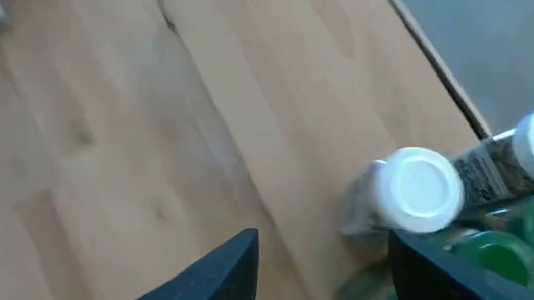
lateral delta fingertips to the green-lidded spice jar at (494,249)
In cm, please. Right 8.9 cm.
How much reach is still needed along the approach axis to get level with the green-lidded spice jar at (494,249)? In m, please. 0.048 m.
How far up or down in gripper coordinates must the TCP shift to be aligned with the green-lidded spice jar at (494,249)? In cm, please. Down 3.2 cm.
